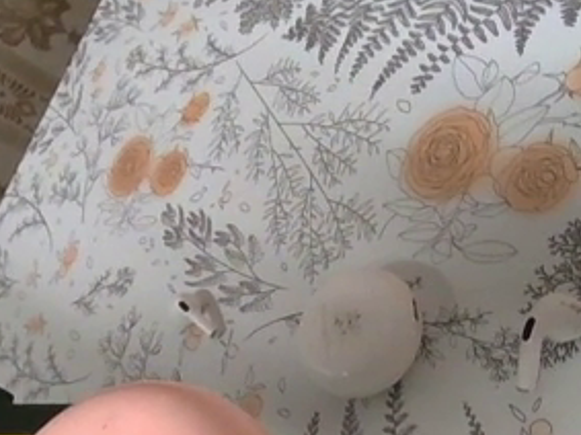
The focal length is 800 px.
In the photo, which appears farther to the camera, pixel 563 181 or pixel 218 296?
pixel 218 296

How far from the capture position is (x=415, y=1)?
0.375 metres

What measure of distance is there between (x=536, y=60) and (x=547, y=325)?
4.32 inches

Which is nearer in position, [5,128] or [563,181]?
[563,181]

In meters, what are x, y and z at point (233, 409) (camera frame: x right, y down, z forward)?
(-0.008, 0.026, 0.108)

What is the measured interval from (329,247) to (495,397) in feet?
0.340

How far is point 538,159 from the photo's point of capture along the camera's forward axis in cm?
29.9

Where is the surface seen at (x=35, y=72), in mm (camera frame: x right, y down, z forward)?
(-211, -119, 660)

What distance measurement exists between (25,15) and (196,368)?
39.9 centimetres

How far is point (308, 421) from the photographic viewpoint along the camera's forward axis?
0.313 meters

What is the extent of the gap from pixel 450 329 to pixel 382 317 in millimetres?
25

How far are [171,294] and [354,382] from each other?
141 mm

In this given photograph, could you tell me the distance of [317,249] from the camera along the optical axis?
350 millimetres

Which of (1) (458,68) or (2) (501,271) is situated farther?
(1) (458,68)

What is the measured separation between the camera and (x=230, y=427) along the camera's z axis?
0.104 m

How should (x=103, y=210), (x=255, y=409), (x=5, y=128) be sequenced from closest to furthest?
1. (x=255, y=409)
2. (x=103, y=210)
3. (x=5, y=128)

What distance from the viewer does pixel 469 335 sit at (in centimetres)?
28.6

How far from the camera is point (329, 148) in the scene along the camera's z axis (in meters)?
0.370

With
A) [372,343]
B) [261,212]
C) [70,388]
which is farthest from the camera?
[70,388]

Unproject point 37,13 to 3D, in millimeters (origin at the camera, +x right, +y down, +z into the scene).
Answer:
(-205, -165, 652)

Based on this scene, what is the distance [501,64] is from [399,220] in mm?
70

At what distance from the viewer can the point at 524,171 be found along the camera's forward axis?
300 mm

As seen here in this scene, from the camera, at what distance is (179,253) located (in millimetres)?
411
